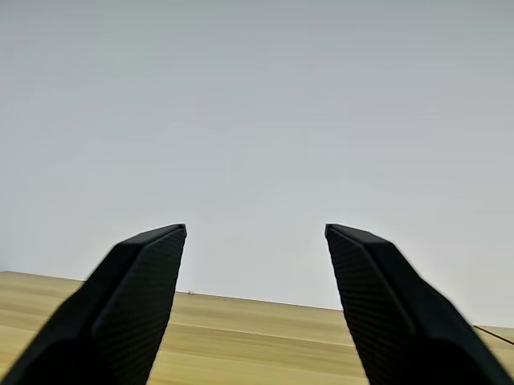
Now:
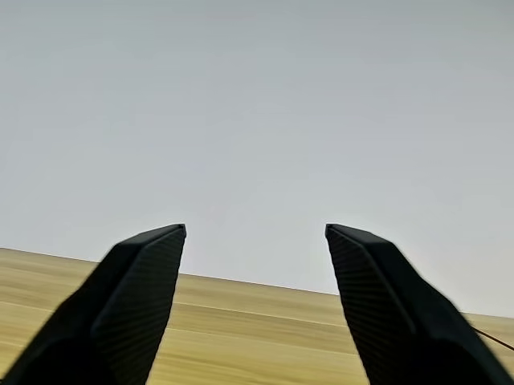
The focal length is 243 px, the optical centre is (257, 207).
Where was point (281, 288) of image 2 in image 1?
[282, 304]
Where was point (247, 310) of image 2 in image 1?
[248, 330]
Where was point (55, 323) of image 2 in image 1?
on the gripper
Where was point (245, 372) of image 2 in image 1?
out of view
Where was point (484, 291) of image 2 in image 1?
out of view
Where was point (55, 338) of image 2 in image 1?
on the gripper
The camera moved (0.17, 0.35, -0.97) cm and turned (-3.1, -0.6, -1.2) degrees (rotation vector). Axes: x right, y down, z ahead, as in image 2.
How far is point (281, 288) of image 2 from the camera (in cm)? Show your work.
In image 1: (282, 304)
Lens distortion: small
Without the rotation = (282, 304) rotated by (3.1, 0.6, 1.2) degrees = (282, 290)
Parallax in y = 290 - 288 = 2 px, too small to triangulate
Depth by eye ~ 75.0 cm
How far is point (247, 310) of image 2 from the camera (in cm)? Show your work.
In image 1: (248, 330)
Lens distortion: small
Without the rotation = (248, 330) rotated by (3.1, 0.6, 1.2) degrees = (248, 314)
Parallax in y = 314 - 310 = 4 px, too small to triangulate
Depth by eye ~ 56.2 cm
